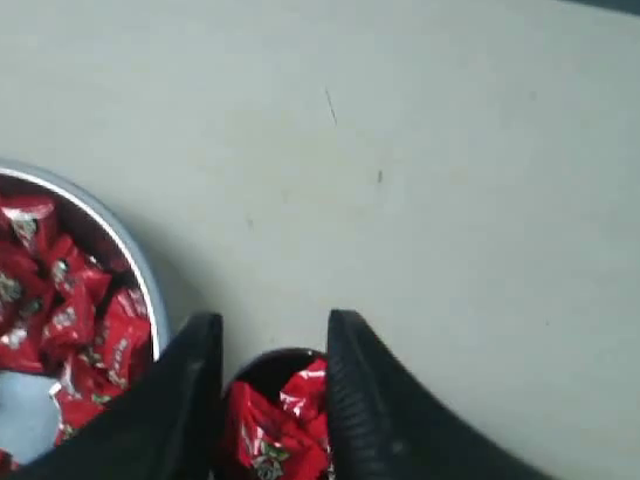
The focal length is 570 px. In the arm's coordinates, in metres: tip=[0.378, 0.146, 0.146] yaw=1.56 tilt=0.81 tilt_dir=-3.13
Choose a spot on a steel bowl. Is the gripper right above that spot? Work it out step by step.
Steel bowl: at (21, 426)
Where the gripper would land: (278, 405)
Error right in the image ≈ -0.119 m
Error up in the image ≈ -0.001 m
Image right, in the arm's axes = (cos(yaw), sin(yaw)) = (cos(1.56), sin(1.56)) = (0.011, 1.000)
Image up, in the arm's axes = (-sin(yaw), cos(yaw)) = (-1.000, 0.011)
Move = error right * image right + error up * image up = -0.119 * (0.011, 1.000) + (-0.001) * (-1.000, 0.011) = (0.000, -0.119) m
Goal = tip + move = (0.378, 0.146) + (0.000, -0.119) = (0.378, 0.027) m
Distance to move = sqrt(0.000^2 + (-0.119)^2) = 0.119 m
Lined up (within 0.02 m)? 0.119 >= 0.02, so no
